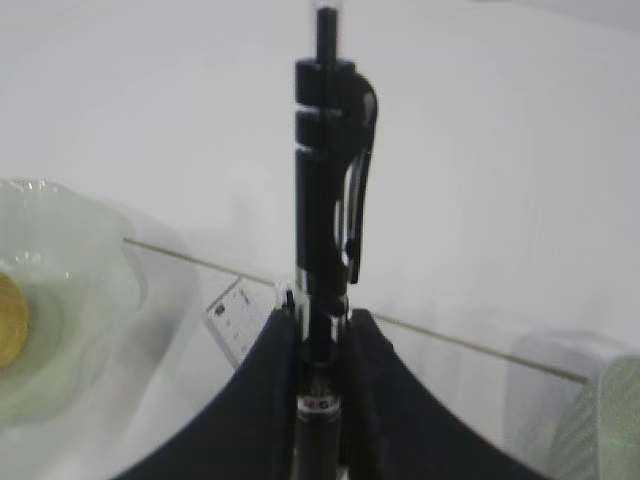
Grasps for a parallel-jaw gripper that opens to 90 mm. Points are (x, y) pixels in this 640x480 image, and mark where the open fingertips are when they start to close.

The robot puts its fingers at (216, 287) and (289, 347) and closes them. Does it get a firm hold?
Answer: Yes

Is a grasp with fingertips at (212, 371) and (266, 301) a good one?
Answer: Yes

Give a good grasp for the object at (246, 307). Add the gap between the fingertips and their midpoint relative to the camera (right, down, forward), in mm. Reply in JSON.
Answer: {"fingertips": [[193, 370], [268, 290]], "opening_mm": 62, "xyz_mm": [-50, 61, 280]}

